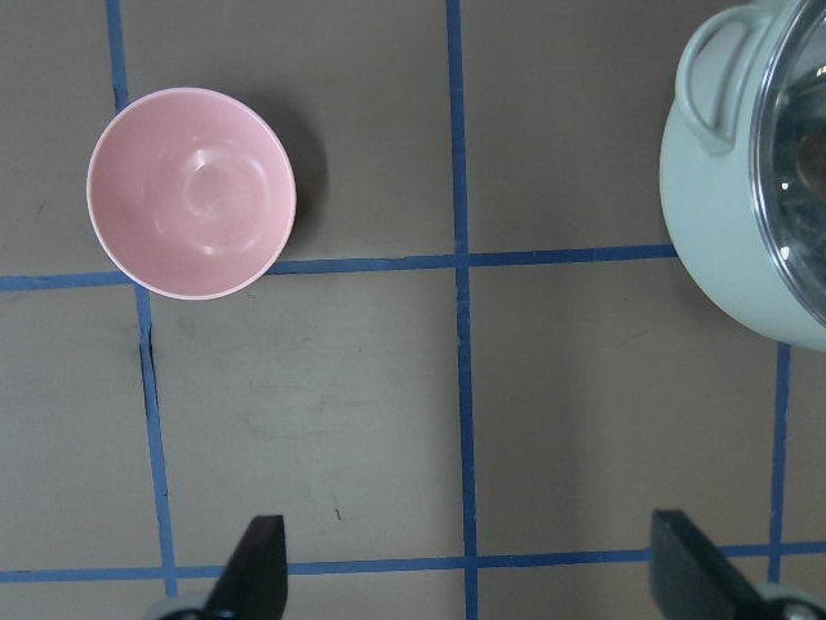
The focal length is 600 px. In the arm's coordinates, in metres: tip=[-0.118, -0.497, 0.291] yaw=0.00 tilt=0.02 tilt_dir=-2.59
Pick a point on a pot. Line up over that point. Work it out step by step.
Pot: pixel (744, 138)
Spot straight below the gripper: (440, 343)
Gap right in the picture ≈ 0.153 m
Gap up in the picture ≈ 0.126 m
Picture right, in the arm's axes = (cos(yaw), sin(yaw)) = (cos(0.00), sin(0.00)) = (1.000, 0.000)
Picture up, in the arm's axes = (-sin(yaw), cos(yaw)) = (0.000, 1.000)
Move = gap right * picture right + gap up * picture up = 0.153 * (1.000, 0.000) + 0.126 * (0.000, 1.000) = (0.153, 0.126) m
Target = tip + move = (-0.118, -0.497) + (0.153, 0.126) = (0.035, -0.371) m
Length of the move = sqrt(0.153^2 + 0.126^2) = 0.198 m
Lined up to begin with (within 0.02 m)? 0.198 >= 0.02, so no
